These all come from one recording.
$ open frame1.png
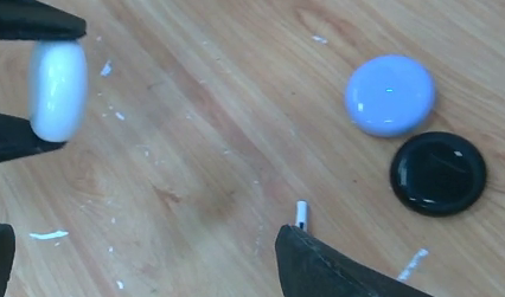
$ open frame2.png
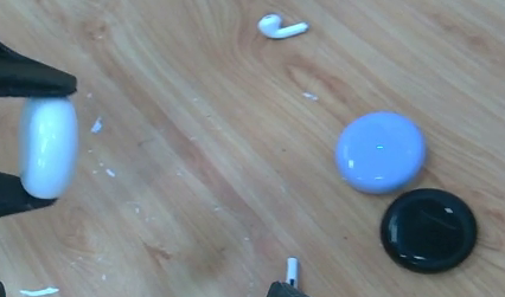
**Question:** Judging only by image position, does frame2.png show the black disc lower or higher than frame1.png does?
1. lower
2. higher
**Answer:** 1

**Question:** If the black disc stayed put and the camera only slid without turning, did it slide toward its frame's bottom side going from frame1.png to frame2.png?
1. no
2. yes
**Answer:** 1

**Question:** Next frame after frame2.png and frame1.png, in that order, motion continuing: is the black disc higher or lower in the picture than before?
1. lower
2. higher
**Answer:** 2

